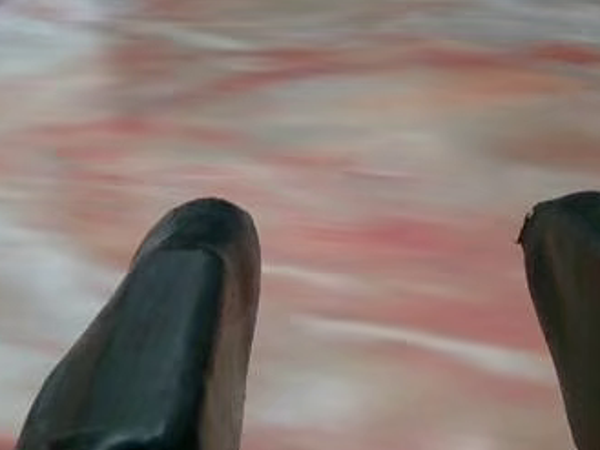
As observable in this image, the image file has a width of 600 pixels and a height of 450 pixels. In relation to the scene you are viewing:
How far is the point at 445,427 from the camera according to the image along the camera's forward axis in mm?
184

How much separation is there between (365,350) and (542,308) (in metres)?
0.12

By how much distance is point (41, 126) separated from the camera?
0.37 m

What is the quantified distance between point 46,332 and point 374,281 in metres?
0.10

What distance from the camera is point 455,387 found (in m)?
0.20

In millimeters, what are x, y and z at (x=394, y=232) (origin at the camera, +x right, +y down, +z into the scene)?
(35, 3, 272)

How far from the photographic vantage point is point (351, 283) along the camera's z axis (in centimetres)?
24.0

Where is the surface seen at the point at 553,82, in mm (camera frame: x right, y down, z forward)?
(151, -84, 437)

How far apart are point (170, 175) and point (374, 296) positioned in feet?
0.41

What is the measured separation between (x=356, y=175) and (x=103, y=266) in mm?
122

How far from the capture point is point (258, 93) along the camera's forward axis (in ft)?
1.37

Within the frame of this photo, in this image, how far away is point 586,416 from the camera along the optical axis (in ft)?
0.27

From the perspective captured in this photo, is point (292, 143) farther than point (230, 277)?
Yes

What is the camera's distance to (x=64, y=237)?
0.26 meters

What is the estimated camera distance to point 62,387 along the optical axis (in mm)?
62

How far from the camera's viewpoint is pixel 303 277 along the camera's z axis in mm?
242

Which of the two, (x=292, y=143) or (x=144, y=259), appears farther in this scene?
(x=292, y=143)

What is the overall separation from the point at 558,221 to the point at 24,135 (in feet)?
1.05

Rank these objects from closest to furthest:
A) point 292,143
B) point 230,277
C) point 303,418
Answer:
1. point 230,277
2. point 303,418
3. point 292,143

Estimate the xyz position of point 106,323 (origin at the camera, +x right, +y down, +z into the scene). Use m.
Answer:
(-0.018, 0.009, 0.067)

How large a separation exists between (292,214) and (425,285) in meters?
0.07

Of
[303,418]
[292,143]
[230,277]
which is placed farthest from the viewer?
[292,143]
